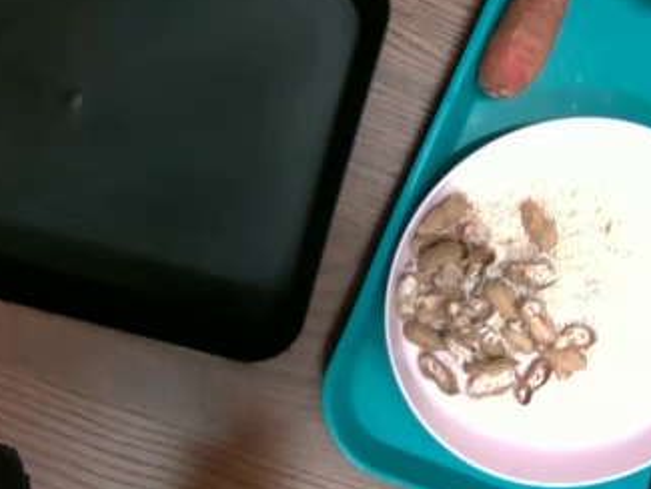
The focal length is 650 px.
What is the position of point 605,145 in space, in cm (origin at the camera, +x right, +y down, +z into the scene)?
(13.5, -4.8, 31.0)

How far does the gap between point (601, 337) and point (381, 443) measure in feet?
0.419

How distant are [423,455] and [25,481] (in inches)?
11.11

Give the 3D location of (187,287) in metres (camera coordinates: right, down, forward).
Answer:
(-0.069, 0.022, 0.328)

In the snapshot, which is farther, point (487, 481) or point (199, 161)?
point (487, 481)

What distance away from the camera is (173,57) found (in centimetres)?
31.0

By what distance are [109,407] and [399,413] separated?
0.152 metres

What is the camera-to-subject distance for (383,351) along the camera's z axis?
13.29 inches

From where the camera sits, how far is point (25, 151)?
1.036 ft

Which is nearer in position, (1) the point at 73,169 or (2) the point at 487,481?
(1) the point at 73,169

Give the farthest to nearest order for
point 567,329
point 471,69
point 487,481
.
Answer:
point 487,481 → point 567,329 → point 471,69

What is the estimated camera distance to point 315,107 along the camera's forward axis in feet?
1.032

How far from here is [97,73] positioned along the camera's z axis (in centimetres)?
31.0

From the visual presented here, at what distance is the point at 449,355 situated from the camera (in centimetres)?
33.1

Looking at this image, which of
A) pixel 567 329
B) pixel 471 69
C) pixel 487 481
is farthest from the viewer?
pixel 487 481

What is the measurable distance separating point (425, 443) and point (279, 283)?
0.118m

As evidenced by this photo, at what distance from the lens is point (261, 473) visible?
1.141 ft

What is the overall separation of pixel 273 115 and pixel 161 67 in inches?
2.25

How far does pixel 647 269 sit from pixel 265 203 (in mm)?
196

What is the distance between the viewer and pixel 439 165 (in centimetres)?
31.8

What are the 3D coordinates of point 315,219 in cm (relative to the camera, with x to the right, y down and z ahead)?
(-0.5, -1.2, 32.0)

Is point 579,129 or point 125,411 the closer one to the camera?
point 579,129

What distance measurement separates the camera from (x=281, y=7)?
306 mm
